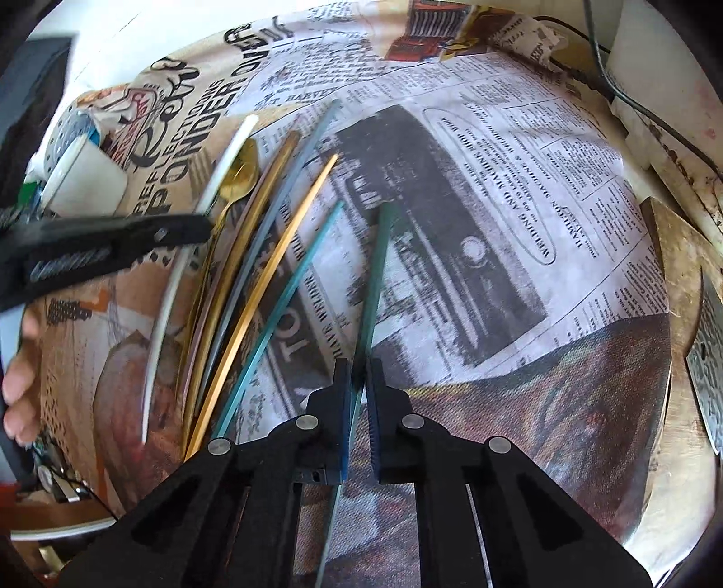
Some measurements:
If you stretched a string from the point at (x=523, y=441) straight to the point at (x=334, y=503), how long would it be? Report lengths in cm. 9.8 centimeters
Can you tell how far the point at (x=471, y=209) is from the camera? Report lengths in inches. 5.4 inches
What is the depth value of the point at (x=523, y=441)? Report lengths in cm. 10.4 centimeters
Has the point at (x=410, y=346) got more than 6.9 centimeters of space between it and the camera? Yes
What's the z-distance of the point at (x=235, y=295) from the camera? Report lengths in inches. 5.8 inches
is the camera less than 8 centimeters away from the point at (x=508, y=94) No
